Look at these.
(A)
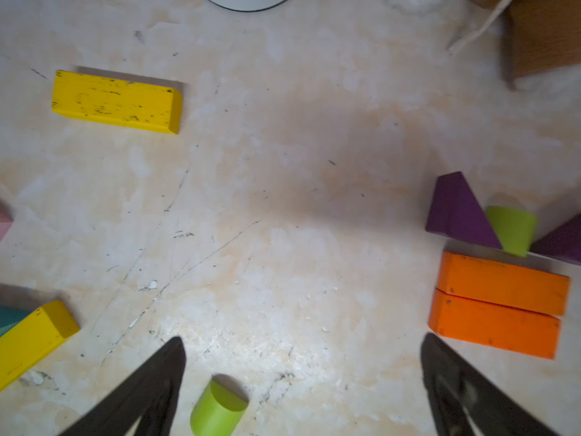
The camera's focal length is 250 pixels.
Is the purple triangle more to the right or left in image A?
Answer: Right.
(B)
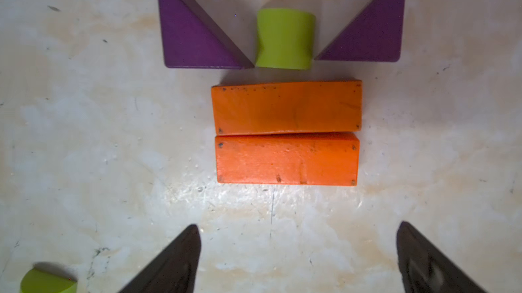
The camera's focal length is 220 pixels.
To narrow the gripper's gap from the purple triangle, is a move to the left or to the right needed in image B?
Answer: Right.
